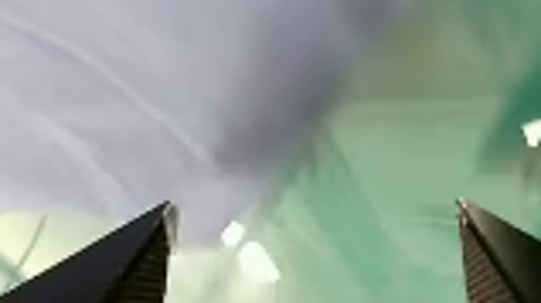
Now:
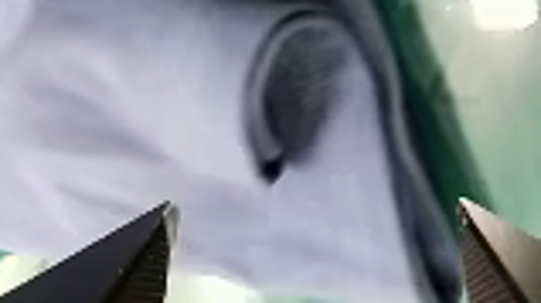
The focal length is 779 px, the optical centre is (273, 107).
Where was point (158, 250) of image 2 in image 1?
on the gripper
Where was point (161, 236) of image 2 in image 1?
on the gripper
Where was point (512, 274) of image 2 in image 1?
on the gripper
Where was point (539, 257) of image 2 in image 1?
on the gripper
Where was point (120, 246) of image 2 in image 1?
on the gripper
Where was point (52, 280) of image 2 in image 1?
on the gripper
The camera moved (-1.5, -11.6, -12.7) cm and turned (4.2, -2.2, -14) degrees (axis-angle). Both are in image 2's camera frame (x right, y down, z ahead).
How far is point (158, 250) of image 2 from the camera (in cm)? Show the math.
In image 1: it moves with the camera, so can't triangulate
Depth ~ 15.2 cm
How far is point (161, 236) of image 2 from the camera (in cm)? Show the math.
In image 1: it moves with the camera, so can't triangulate
Depth ~ 15.3 cm
